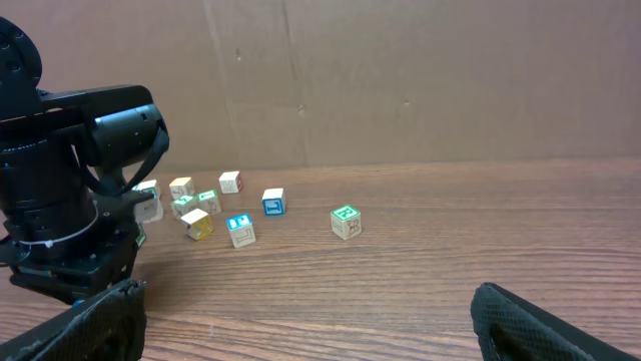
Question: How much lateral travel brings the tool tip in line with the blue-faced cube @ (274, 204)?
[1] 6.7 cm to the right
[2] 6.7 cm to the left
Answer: [2]

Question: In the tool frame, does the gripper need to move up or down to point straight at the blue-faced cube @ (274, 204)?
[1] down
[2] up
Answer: [1]

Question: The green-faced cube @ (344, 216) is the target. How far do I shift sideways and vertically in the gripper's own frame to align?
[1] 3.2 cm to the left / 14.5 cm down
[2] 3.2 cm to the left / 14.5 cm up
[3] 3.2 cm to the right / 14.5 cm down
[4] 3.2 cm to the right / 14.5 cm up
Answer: [3]

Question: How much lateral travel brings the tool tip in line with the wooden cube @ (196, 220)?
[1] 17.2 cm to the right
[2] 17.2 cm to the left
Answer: [2]

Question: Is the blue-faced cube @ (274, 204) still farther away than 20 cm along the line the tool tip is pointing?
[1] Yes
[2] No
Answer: [1]

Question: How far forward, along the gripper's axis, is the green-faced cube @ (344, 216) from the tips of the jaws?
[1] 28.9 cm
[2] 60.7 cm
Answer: [1]

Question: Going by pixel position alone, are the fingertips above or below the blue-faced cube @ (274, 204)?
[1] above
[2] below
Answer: [2]

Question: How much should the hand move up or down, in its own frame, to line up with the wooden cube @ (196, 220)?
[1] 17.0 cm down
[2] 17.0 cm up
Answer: [1]

